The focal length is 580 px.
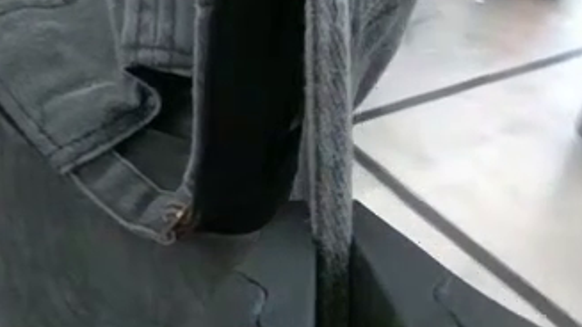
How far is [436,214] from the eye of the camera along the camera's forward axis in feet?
7.275

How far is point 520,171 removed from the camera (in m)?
2.486

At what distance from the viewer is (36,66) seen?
0.162 metres

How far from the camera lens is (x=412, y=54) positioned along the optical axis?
332.2 cm

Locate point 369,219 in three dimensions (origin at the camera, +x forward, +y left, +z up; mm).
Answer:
(95, -13, -9)

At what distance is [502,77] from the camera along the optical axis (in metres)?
3.170

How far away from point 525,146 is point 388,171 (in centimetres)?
70.5

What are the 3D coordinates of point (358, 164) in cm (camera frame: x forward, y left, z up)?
(243.0, -28.1, 0.0)

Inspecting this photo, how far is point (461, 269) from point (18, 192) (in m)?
1.961

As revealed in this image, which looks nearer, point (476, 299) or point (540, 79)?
point (476, 299)

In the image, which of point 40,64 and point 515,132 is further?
point 515,132

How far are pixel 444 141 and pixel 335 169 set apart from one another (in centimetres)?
262.1

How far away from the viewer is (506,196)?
7.653ft

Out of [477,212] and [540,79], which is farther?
[540,79]

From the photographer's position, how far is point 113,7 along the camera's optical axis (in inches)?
6.44

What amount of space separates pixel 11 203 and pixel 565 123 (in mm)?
3005

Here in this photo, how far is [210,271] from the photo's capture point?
14.5 cm

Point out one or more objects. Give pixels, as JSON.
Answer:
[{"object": "black inner band", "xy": [253, 34]}]
